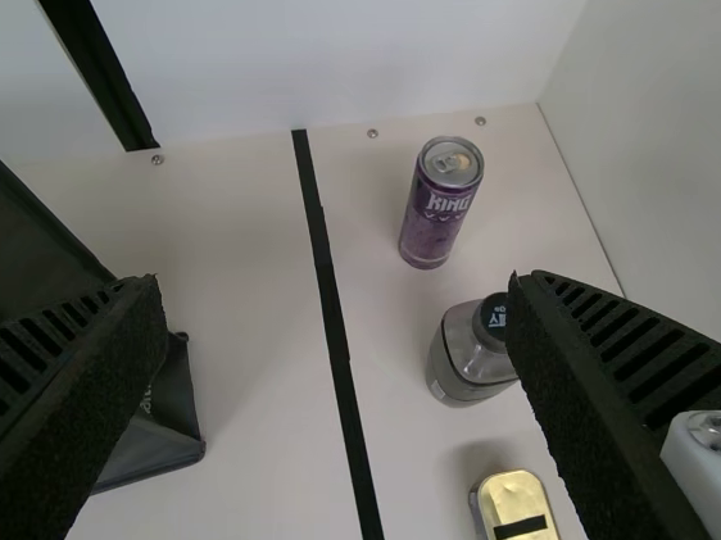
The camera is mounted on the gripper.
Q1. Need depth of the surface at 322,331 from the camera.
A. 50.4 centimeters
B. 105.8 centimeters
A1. A.

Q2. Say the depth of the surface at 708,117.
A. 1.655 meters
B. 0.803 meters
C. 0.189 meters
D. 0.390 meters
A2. D.

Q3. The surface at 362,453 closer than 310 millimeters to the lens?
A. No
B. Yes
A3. A.

